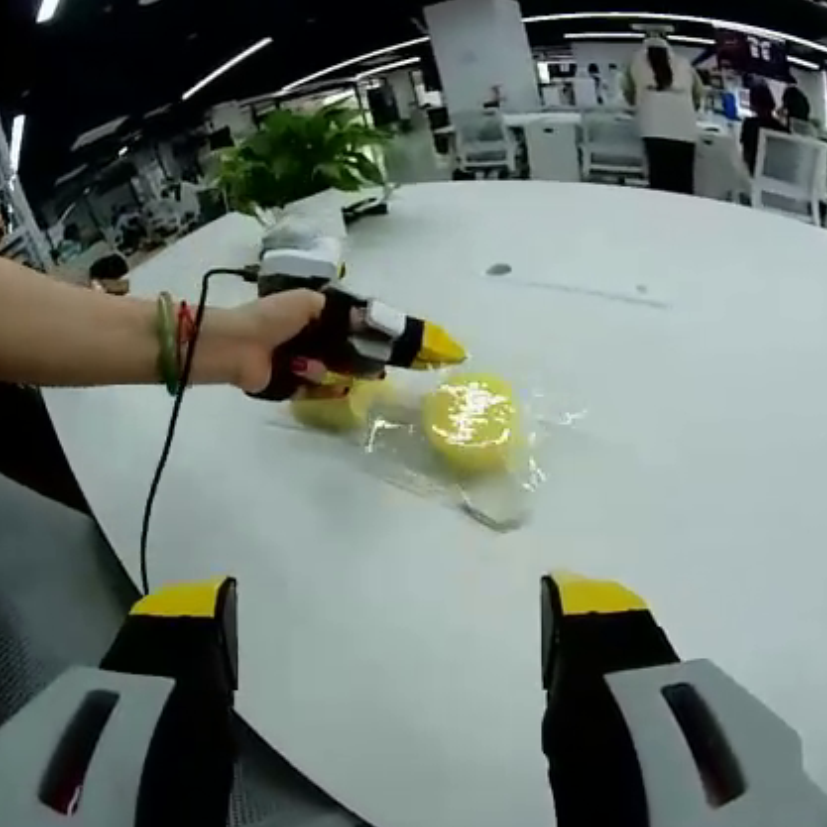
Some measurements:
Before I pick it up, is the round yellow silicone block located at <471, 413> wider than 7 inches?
no
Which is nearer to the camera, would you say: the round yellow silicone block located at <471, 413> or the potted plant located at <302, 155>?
round yellow silicone block
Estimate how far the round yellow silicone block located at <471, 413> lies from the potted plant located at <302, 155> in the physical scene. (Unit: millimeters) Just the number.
666
